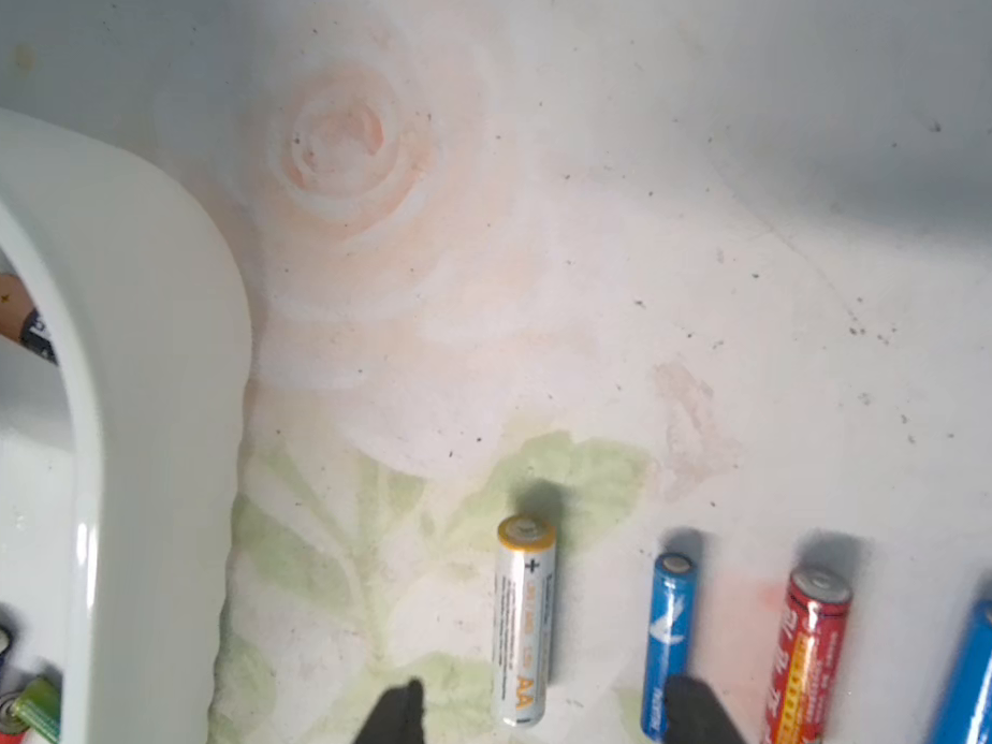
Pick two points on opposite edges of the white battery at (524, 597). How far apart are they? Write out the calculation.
True span: about 5.0 cm
Edge pixels: (518, 725), (528, 517)
Apparent span = sqrt((528 - 518)^2 + (725 - 517)^2) = 208 px
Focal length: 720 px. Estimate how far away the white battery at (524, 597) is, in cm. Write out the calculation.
Distance from the camera = focal length * true span / apparent span = 720 * 5.0 / 208 = 17.3 cm
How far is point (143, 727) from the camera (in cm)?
16.2
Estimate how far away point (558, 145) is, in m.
0.16
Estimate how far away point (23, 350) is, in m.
0.20
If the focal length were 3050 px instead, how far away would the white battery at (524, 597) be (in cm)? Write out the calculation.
Distance from the camera = focal length * true span / apparent span = 3050 * 5.0 / 208 = 73.3 cm
